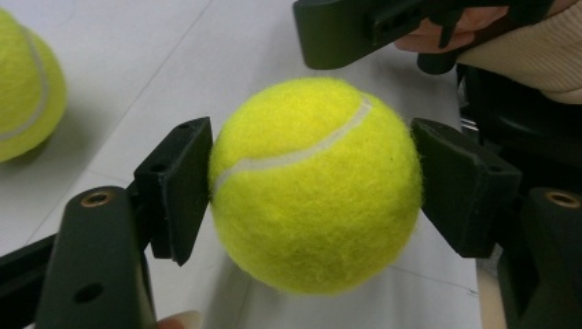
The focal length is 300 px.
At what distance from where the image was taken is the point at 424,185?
3.79 inches

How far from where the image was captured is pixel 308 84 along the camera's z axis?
88 mm

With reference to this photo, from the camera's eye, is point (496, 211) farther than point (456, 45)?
No

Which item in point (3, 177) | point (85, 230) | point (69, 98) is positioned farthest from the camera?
point (69, 98)

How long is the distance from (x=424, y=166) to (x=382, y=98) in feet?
0.412

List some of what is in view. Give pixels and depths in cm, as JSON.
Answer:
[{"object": "ball", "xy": [316, 185], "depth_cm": 7.0}]

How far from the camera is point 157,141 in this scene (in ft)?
0.518

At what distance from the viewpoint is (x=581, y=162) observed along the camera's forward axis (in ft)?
0.588

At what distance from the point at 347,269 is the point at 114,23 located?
21.9 cm

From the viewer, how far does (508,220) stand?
72 mm

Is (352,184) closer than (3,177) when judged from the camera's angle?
Yes

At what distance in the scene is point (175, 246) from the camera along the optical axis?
7.8 centimetres

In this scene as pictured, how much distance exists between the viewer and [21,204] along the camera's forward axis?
0.423 ft

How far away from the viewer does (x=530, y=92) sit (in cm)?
19.5

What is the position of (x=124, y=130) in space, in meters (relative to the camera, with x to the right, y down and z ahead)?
(-0.089, -0.018, 0.157)

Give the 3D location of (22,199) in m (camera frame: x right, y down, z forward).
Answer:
(-0.118, 0.015, 0.130)

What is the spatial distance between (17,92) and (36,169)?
44mm

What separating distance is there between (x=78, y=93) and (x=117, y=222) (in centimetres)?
14.1
